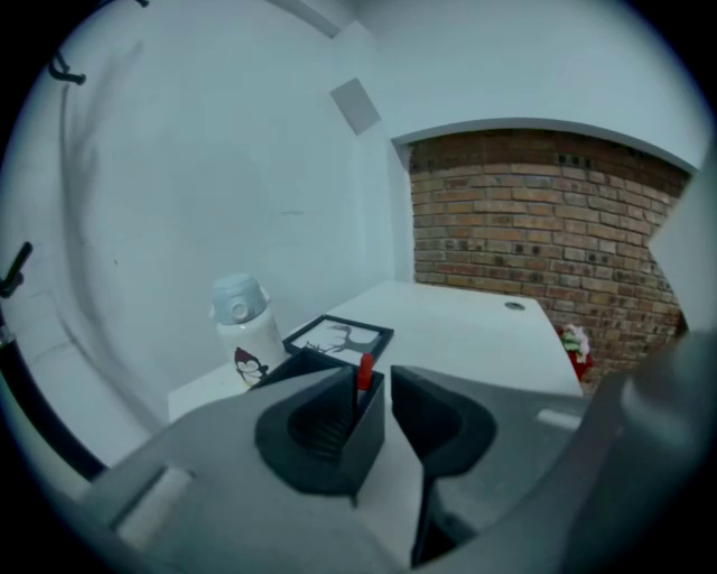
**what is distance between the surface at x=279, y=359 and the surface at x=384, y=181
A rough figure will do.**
70 cm

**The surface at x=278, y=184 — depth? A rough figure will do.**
I'd say 41 cm.

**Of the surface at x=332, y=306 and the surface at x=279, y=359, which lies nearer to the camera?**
Pretty sure it's the surface at x=279, y=359.

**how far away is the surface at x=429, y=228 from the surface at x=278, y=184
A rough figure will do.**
The distance is about 66 cm.

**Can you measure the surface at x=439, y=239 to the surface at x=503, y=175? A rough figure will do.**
Close to 40 cm.

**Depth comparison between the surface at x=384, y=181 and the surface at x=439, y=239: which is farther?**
I think the surface at x=439, y=239.

